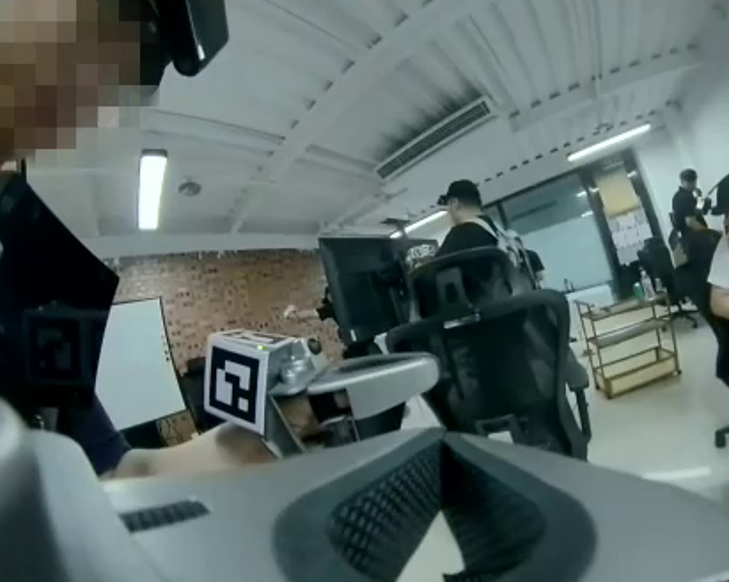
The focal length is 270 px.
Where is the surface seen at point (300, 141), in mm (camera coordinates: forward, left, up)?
(2298, 624, 1328)

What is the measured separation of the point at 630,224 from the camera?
2818 millimetres

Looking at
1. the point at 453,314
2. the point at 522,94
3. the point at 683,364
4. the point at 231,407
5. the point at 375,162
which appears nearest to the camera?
the point at 231,407

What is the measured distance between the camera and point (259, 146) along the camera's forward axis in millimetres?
2428

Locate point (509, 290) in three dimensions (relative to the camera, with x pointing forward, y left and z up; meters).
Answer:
(0.630, -0.376, 0.002)

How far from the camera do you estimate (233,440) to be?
195 mm

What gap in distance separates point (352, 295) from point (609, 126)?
443.3 centimetres

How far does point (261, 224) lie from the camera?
390.9cm

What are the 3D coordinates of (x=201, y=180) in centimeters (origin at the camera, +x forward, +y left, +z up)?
(267.5, 177.0, 113.2)

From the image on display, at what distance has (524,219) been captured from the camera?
4.134 metres

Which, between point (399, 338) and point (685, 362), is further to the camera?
point (685, 362)

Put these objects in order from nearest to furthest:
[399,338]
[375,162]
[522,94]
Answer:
[399,338] < [522,94] < [375,162]

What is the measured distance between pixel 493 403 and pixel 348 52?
2.295 meters

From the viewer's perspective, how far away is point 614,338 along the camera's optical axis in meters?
1.418

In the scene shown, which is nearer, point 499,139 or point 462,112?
point 462,112

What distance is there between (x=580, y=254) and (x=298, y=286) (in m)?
4.689

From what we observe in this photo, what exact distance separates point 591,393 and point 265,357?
244.3cm

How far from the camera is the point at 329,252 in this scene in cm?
179.8

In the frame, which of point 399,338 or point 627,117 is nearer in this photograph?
point 399,338

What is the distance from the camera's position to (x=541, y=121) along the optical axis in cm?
225.1

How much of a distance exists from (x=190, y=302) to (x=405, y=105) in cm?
326.1

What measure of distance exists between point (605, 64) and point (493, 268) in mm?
3088

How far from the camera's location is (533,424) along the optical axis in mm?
668
